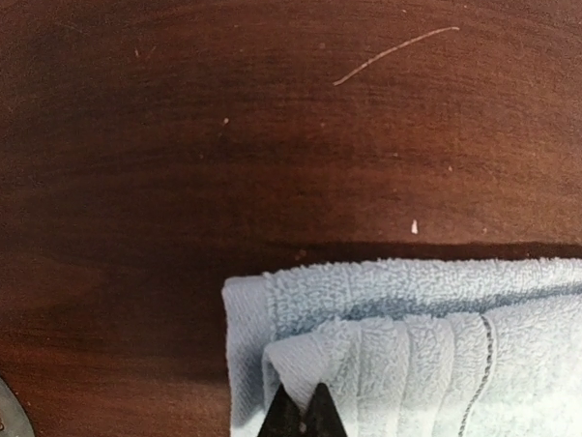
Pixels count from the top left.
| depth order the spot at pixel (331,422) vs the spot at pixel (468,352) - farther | the spot at pixel (468,352) |
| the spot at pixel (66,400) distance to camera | 115 mm |
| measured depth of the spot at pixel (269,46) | 99 mm |
